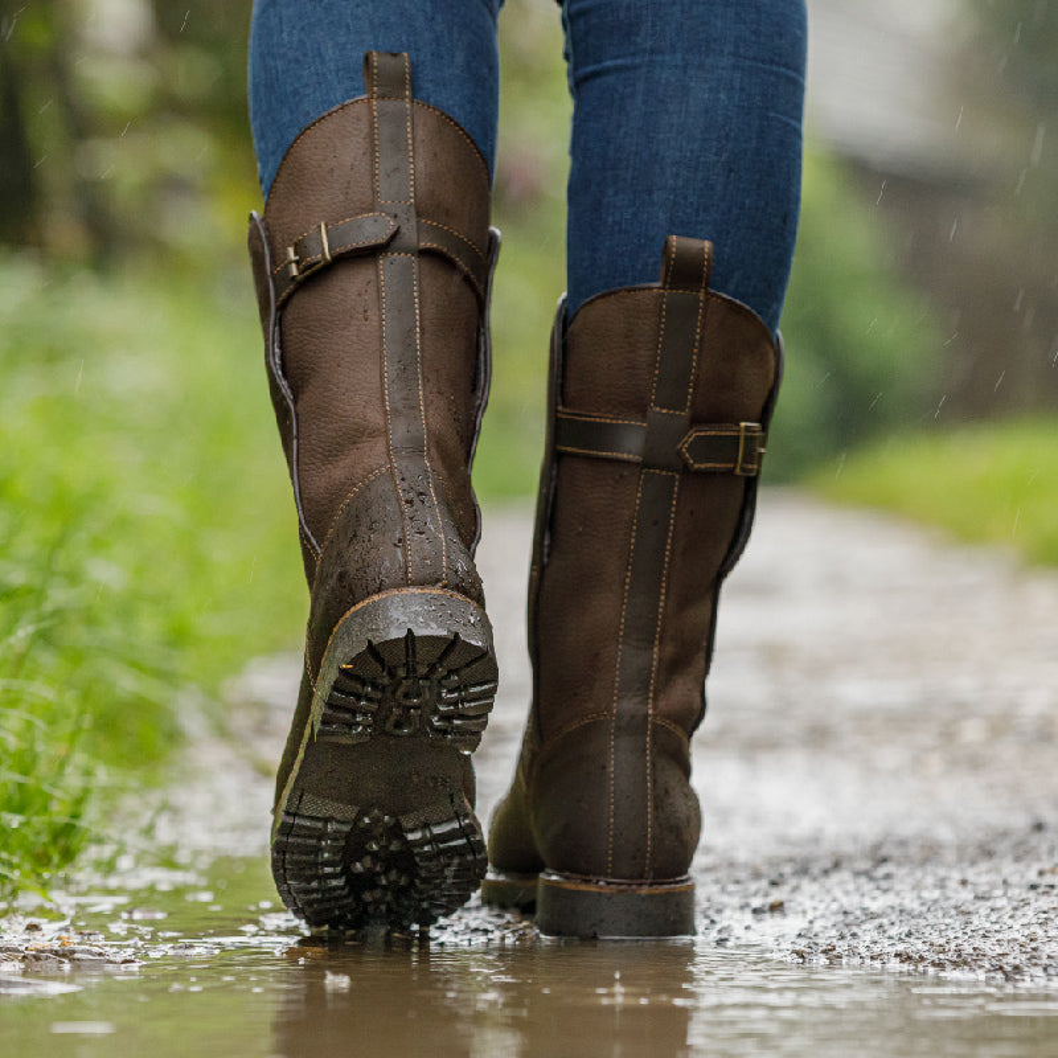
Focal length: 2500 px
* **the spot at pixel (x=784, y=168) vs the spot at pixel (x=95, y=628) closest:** the spot at pixel (x=784, y=168)
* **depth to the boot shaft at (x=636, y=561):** 4 feet
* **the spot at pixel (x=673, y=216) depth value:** 4 feet
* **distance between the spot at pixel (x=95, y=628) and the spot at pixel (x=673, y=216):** 2 feet
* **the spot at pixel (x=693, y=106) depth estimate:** 4 feet
